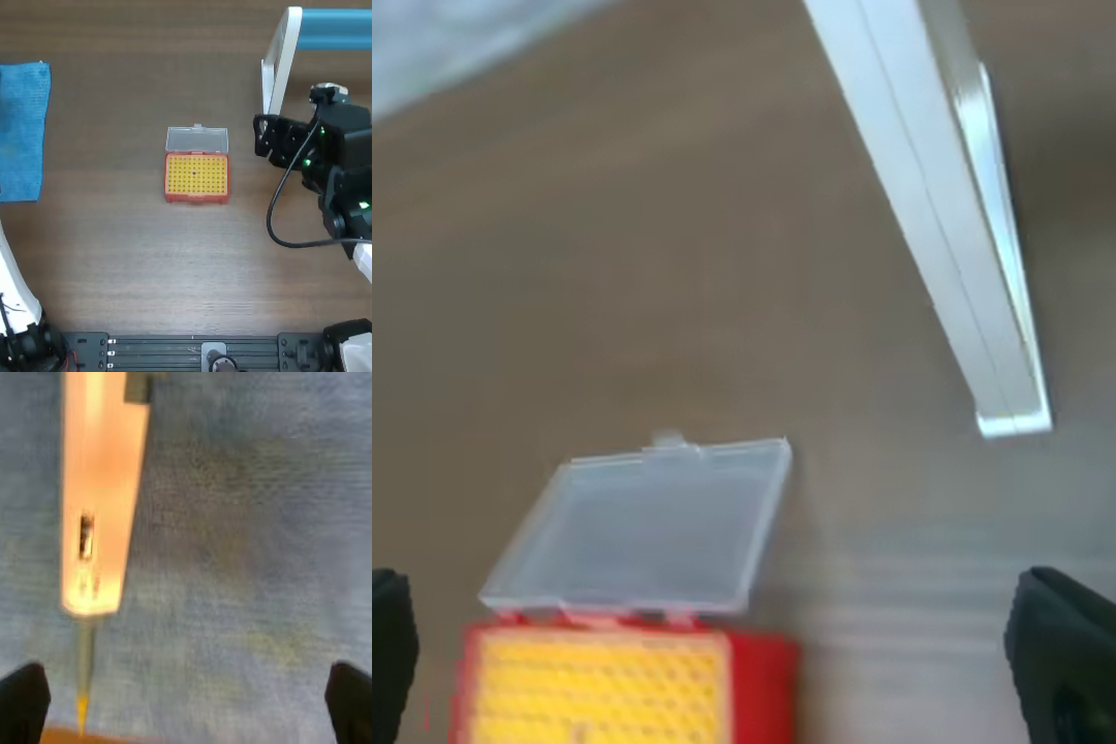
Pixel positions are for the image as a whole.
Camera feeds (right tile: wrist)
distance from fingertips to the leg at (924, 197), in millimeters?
124 mm
